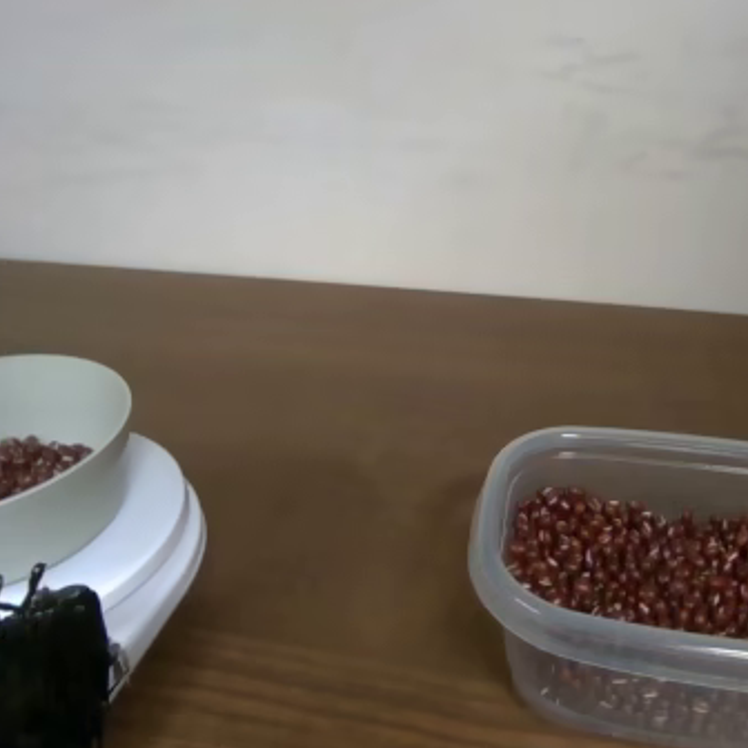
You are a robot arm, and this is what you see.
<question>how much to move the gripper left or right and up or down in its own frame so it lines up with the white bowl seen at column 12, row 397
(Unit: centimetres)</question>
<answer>left by 21.3 centimetres, down by 8.2 centimetres</answer>
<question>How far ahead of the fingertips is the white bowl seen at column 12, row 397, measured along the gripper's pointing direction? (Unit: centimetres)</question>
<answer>22.6 centimetres</answer>
